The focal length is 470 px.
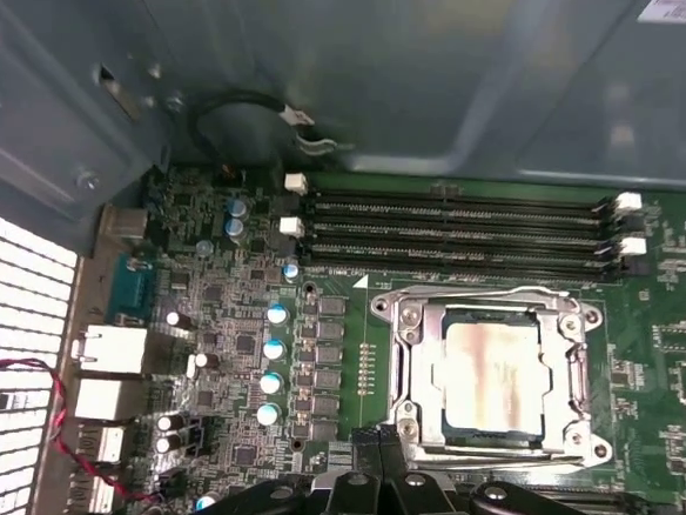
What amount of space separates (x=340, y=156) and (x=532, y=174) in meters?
0.090

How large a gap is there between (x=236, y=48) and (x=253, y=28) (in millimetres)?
11

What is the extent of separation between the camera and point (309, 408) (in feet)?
0.635

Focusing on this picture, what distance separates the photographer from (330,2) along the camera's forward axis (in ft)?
0.427

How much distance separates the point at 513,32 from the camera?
5.29 inches

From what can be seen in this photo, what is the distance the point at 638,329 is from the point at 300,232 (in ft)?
0.510

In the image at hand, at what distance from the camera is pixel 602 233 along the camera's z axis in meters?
0.209

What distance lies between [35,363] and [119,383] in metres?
0.029

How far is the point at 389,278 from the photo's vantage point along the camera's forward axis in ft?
0.688

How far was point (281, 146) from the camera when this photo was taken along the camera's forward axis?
20.6 centimetres

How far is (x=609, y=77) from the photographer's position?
0.149 m

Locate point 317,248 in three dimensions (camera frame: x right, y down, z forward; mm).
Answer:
(-11, -4, 211)

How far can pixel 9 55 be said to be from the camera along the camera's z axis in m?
0.106

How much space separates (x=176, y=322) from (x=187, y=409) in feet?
0.122

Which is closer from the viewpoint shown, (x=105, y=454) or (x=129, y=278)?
(x=105, y=454)

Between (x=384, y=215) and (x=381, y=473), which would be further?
(x=384, y=215)

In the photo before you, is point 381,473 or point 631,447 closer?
point 381,473

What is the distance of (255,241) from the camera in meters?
0.214

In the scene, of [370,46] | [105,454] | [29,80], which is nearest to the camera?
[29,80]

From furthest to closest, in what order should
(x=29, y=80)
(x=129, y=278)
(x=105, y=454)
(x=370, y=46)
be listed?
(x=129, y=278)
(x=105, y=454)
(x=370, y=46)
(x=29, y=80)

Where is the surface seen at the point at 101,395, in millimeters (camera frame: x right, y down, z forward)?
(-89, 51, 171)

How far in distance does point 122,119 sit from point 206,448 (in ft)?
0.425

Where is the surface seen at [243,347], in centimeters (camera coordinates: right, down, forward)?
(-4.3, 3.9, 20.1)
